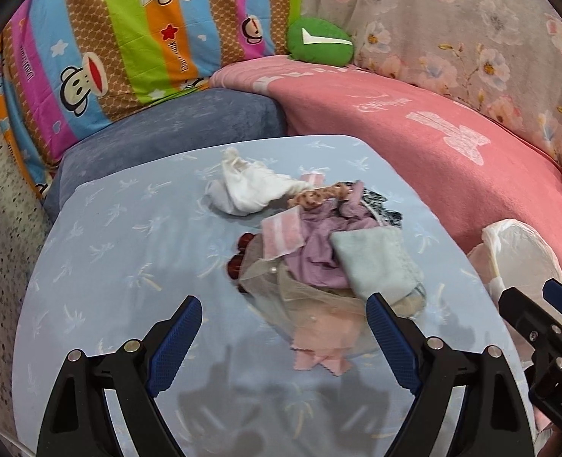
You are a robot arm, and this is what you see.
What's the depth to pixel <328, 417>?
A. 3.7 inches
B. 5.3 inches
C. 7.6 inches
B
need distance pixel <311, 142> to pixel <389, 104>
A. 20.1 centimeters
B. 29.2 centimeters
B
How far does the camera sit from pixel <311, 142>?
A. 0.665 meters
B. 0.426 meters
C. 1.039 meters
B
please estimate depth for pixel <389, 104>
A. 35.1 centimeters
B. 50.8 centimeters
B
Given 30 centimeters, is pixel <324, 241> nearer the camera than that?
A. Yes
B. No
A
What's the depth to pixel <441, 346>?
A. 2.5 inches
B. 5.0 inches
A
